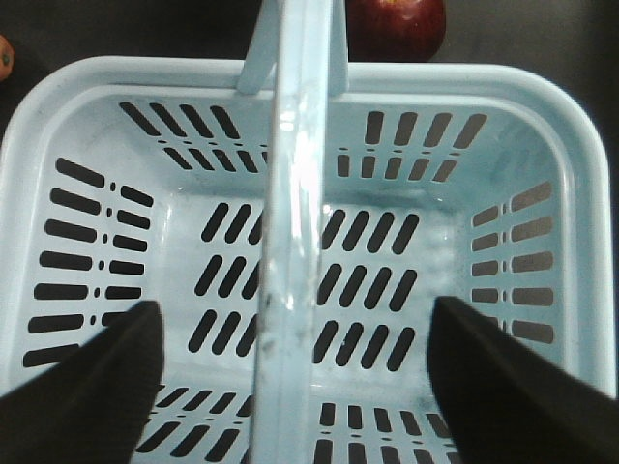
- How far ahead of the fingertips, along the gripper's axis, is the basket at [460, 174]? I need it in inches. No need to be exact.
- around 7in
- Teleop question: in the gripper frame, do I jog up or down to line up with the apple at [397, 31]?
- up
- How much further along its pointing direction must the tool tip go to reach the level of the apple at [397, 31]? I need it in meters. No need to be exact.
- around 0.23m
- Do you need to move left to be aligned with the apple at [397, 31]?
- no
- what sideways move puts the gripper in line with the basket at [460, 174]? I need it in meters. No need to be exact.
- 0.10m to the right
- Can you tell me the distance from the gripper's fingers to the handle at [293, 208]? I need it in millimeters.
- around 34mm
